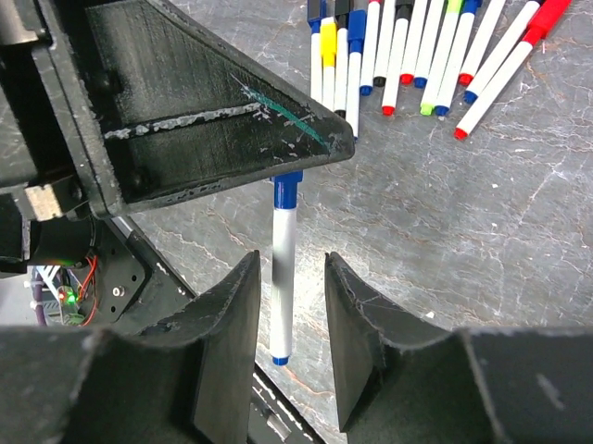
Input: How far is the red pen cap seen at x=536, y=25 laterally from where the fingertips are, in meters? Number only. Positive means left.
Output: -0.155
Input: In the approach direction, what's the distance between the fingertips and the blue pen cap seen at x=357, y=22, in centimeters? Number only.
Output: 21.4
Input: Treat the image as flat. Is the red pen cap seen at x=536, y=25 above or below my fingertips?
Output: above
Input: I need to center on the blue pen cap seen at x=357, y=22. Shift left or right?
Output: right
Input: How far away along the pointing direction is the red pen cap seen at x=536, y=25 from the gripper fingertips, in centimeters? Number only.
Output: 16.0
